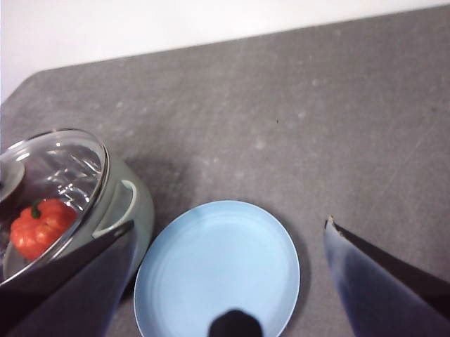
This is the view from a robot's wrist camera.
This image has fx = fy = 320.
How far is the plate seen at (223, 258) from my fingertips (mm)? 284 millimeters.
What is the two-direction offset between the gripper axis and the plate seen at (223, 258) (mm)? Left: 8 millimeters and down: 181 millimeters.
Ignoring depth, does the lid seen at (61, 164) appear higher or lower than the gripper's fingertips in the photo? Higher.
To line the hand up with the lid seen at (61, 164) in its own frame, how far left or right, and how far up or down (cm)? Left: 24.5 centimeters and down: 9.1 centimeters.
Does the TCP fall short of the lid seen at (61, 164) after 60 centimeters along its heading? Nope.
